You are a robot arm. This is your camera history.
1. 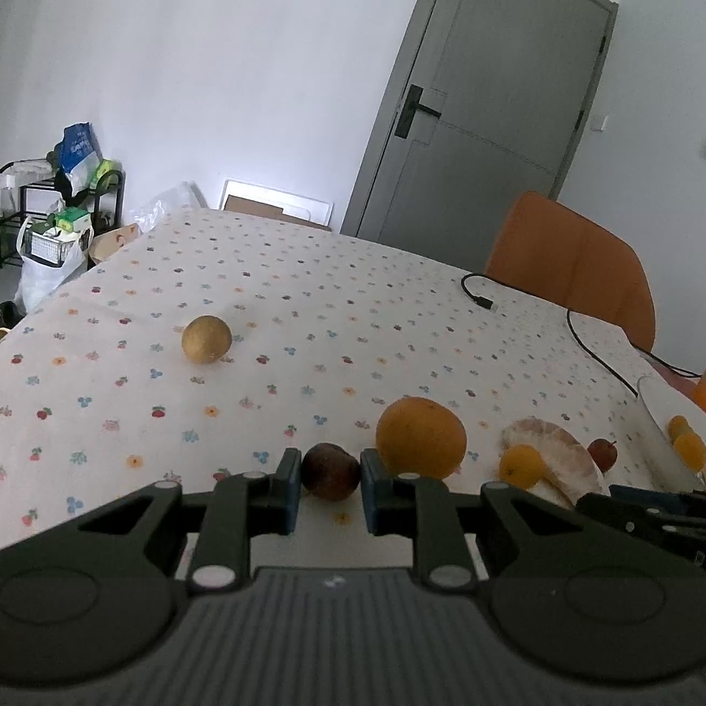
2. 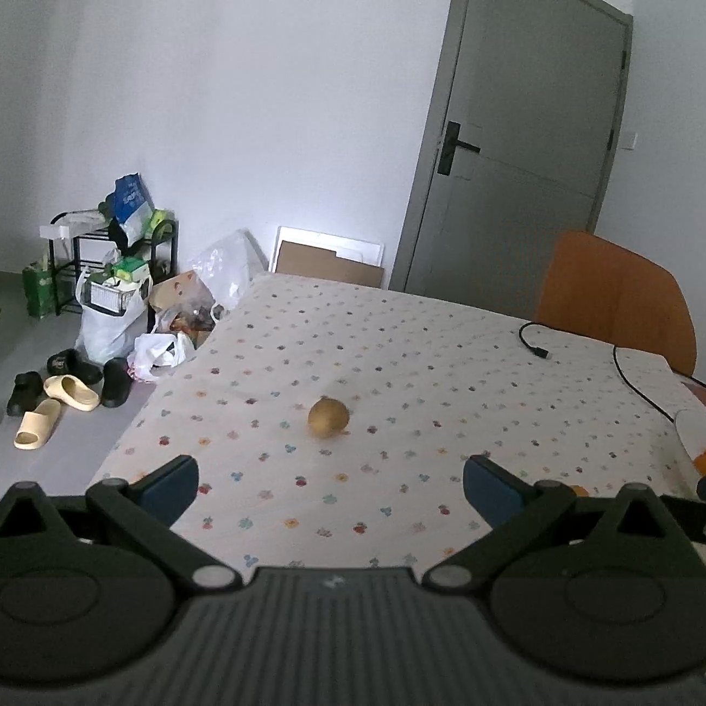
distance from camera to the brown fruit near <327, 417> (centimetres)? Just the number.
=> 26.3
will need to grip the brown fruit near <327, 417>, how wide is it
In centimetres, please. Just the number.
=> 2.7
